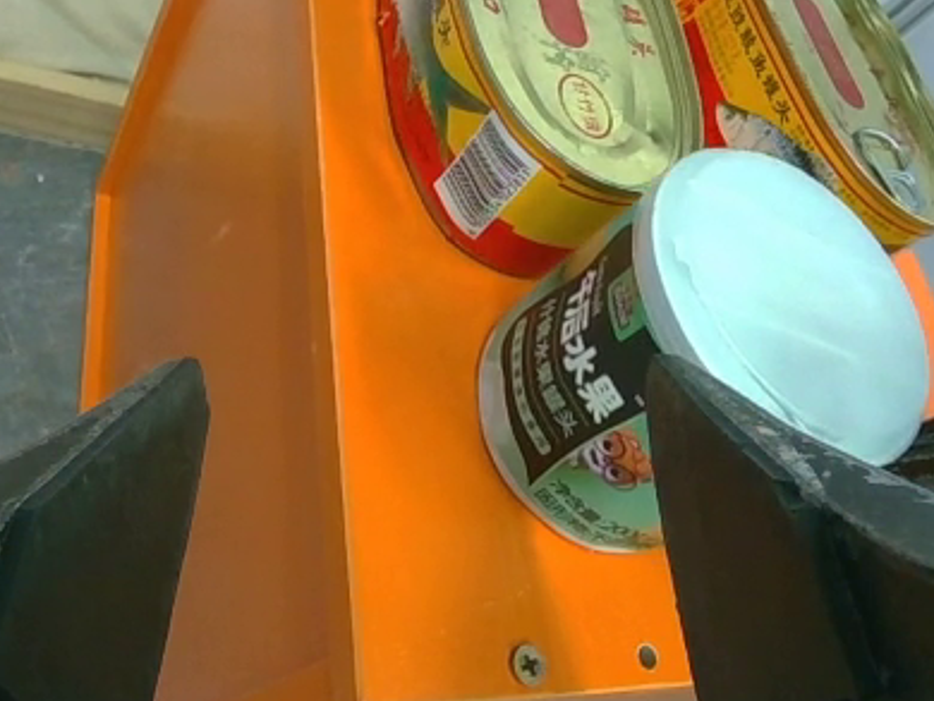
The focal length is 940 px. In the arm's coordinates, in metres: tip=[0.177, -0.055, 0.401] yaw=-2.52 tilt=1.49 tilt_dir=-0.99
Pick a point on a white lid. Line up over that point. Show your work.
White lid: pixel (769, 288)
Spot straight below the gripper: (307, 474)
Offset right in the picture ≈ 0.061 m
Offset up in the picture ≈ 0.022 m
Picture right, in the arm's axes = (cos(yaw), sin(yaw)) = (cos(-2.52), sin(-2.52)) = (-0.813, -0.582)
Picture up, in the arm's axes = (-sin(yaw), cos(yaw)) = (0.582, -0.813)
Move = offset right × picture right + offset up × picture up = 0.061 × (-0.813, -0.582) + 0.022 × (0.582, -0.813) = (-0.037, -0.053) m
New position = tip + move = (0.177, -0.055) + (-0.037, -0.053) = (0.140, -0.108) m
Distance to move = √((-0.037)² + (-0.053)²) = 0.065 m
Lined up already (within 0.02 m)? 0.065 ≥ 0.02, so no
